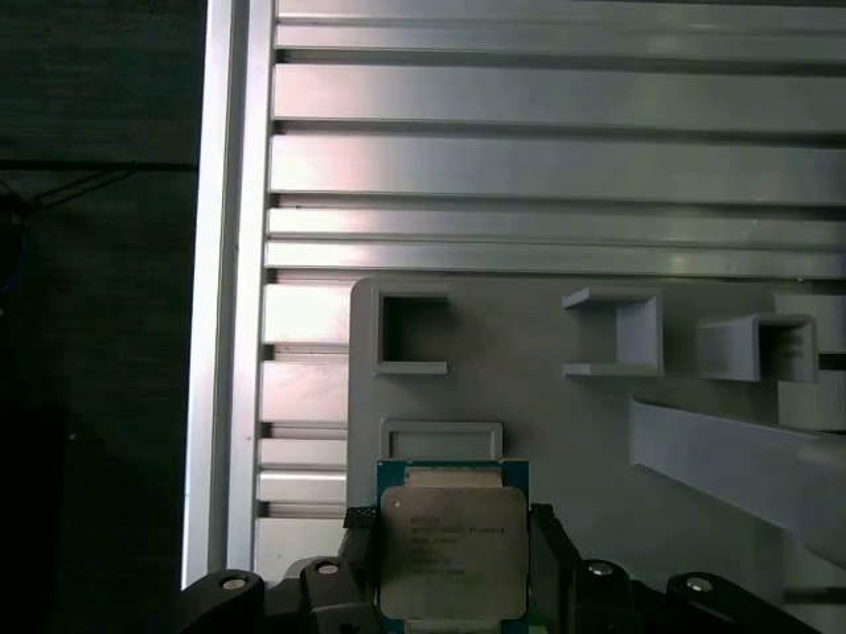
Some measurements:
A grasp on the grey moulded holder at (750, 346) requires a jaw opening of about 29 millimetres.
